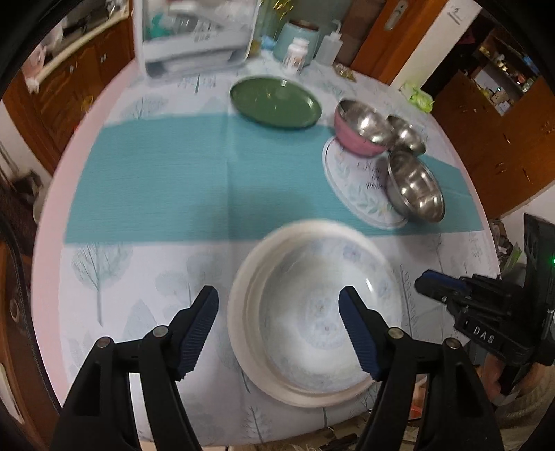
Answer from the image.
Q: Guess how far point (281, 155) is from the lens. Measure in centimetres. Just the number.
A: 31.5
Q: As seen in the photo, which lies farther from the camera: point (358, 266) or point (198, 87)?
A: point (198, 87)
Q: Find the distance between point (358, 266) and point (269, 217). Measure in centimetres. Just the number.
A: 13.8
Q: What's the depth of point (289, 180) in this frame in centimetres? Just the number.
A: 30.0
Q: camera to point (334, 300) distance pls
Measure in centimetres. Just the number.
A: 25.2
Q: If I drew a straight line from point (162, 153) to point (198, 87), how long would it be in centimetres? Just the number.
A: 19.6
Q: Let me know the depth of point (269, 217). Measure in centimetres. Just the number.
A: 27.2
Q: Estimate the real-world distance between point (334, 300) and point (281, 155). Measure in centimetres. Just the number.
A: 22.5
